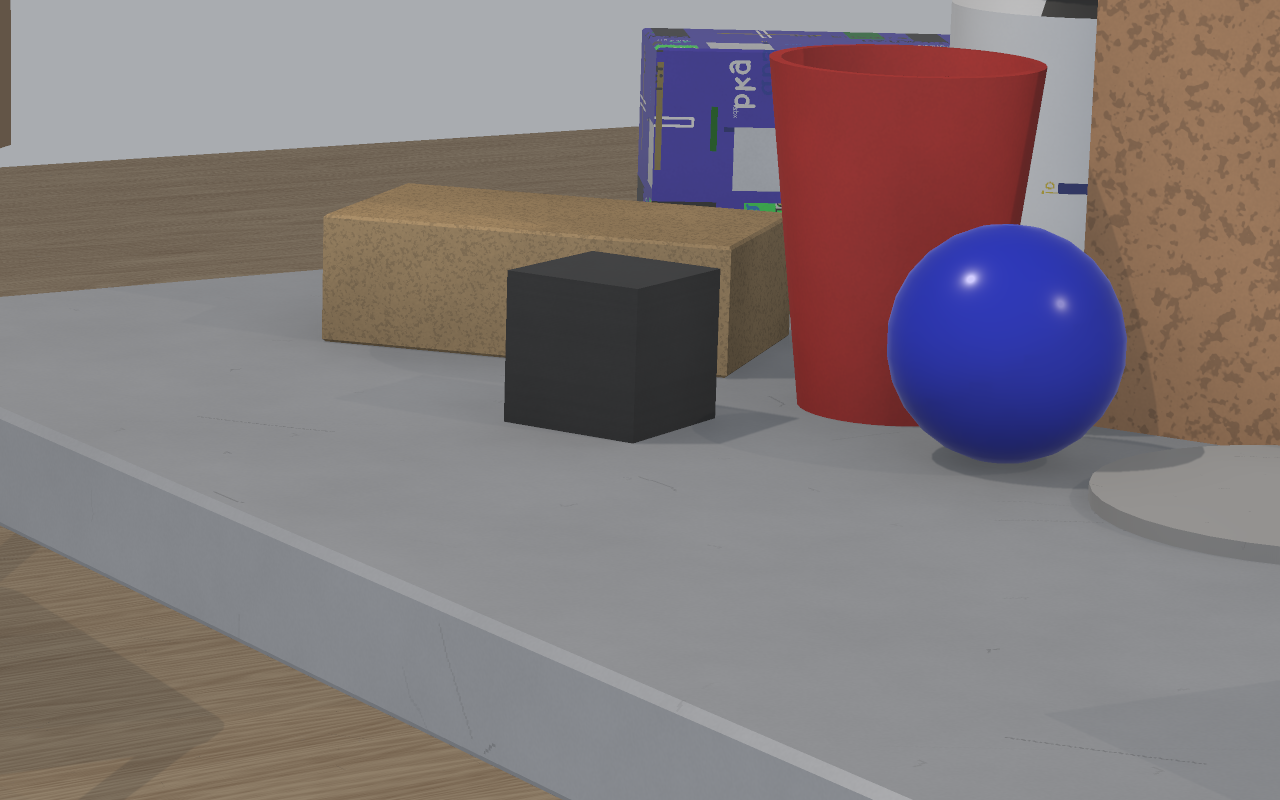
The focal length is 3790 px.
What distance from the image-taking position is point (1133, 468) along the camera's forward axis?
2.892 ft

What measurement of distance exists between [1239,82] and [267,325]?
0.285 metres

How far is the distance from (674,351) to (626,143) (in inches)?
210.41

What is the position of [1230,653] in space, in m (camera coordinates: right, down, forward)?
(0.116, 0.050, 0.742)

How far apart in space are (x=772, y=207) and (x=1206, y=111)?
222mm

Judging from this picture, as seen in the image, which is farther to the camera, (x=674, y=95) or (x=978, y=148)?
(x=674, y=95)

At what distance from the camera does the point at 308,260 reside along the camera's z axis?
5.064 meters

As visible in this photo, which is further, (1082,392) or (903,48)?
(903,48)

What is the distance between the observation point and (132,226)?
5289 millimetres

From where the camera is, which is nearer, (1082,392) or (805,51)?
(1082,392)

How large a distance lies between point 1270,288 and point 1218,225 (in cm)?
2.0

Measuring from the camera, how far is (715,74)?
1105mm

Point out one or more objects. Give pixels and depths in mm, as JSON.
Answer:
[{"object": "cube", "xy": [611, 345], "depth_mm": 908}, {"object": "cup", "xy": [886, 193], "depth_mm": 919}]

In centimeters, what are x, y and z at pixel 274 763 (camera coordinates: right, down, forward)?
(-27.9, 27.8, 289.0)

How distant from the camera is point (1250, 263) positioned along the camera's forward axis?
3.006ft

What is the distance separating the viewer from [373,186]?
5.712 m

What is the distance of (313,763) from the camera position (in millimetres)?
2894

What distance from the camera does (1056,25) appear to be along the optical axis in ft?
3.356
